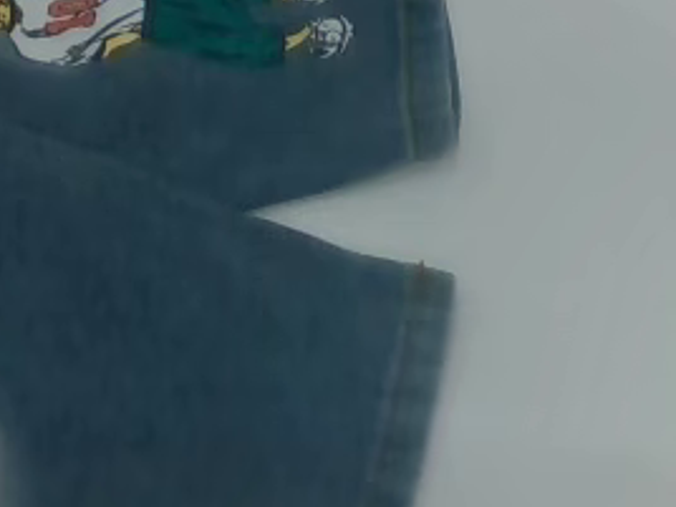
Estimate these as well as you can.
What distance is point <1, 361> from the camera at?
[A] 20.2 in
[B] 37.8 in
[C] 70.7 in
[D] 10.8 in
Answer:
A
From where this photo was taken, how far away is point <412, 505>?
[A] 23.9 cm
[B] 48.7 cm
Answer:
B
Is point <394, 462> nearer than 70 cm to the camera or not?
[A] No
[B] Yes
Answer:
B
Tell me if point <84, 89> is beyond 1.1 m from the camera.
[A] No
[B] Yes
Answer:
A
